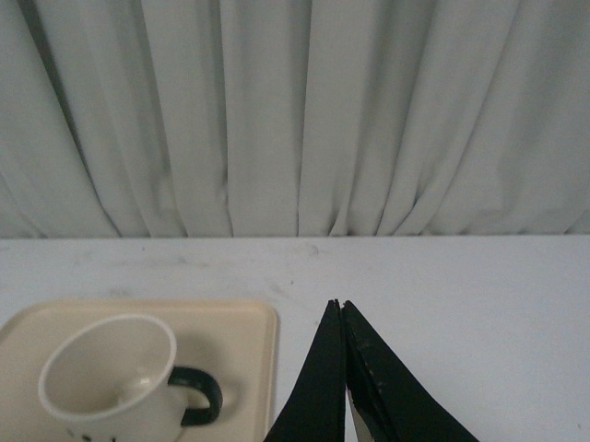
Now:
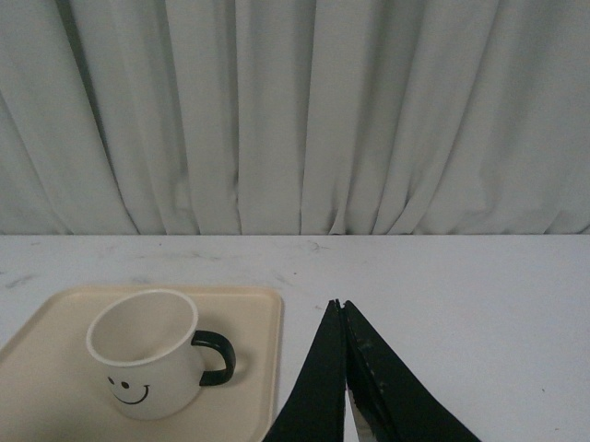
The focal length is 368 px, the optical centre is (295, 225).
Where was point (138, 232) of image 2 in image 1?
[119, 234]
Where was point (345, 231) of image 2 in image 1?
[347, 232]
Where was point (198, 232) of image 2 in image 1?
[185, 234]
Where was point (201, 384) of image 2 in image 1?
[183, 424]
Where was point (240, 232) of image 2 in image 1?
[231, 234]
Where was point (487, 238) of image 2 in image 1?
[502, 240]
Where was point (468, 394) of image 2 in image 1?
[493, 431]
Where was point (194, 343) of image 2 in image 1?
[171, 382]
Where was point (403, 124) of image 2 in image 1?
[414, 115]
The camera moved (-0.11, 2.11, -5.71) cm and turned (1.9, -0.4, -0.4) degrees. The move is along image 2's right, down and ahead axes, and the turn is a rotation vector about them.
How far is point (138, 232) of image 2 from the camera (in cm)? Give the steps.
Match in image 1: (119, 234)
Lens distortion: small
Corrected for the turn = (119, 234) rotated by (-1.9, 0.4, 0.4) degrees = (122, 245)
Parallax in x = 122 - 138 = -16 px
Pixels from centre = 122 - 295 = -173 px
Depth = (focal length * move right - pixels from centre * move ahead) / parallax = (368 * (-0.11) - (-173) * (-5.71)) / (-16) = (-40.48 - 987.83) / (-16) = -1028.31 / (-16) = 64.3 cm
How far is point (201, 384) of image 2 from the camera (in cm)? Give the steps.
Match in image 1: (183, 424)
Lens distortion: small
Corrected for the turn = (183, 424) rotated by (-1.9, 0.4, 0.4) degrees = (182, 439)
Parallax in y = 439 - 384 = 55 px
Pixels from centre = 439 - 225 = 214 px
Depth = (focal length * move down - pixels from centre * move ahead) / parallax = (368 * 2.11 - 214 * (-5.71)) / 55 = (776.48 - (-1221.94)) / 55 = 1998.42 / 55 = 36.3 cm
